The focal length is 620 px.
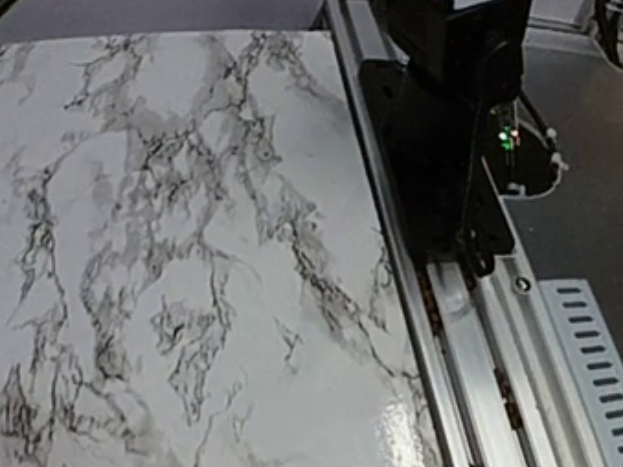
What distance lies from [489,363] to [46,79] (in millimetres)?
378

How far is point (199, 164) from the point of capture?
0.398 meters

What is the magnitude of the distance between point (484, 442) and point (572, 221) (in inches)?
7.39

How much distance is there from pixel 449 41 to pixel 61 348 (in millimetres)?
254

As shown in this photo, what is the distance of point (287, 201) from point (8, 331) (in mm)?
183

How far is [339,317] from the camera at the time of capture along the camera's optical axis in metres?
0.335

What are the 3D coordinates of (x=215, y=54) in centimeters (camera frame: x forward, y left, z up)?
(47.9, 7.8, 14.2)

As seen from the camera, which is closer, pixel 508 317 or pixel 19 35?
pixel 508 317

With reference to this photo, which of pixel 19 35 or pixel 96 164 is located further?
pixel 19 35

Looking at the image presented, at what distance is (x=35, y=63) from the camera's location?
0.457 metres

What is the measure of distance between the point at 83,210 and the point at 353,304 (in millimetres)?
174

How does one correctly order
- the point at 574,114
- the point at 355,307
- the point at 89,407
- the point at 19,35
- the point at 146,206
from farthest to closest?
1. the point at 19,35
2. the point at 574,114
3. the point at 146,206
4. the point at 355,307
5. the point at 89,407

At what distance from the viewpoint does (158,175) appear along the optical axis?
0.390 meters

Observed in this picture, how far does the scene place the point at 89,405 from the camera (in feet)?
0.946

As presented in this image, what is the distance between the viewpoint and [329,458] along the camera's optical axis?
0.928 ft

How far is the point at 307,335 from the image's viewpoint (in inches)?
12.83

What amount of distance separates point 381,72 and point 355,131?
6.7cm

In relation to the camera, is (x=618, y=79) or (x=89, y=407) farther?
(x=618, y=79)

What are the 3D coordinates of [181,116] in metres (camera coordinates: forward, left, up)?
(0.427, 0.092, 0.082)

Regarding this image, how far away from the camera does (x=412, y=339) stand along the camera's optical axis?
0.335 m

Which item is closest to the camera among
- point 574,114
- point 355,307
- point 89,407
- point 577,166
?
point 89,407

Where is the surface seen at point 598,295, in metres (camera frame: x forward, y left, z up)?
(0.367, -0.184, -0.038)

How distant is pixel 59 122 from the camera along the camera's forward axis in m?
0.414
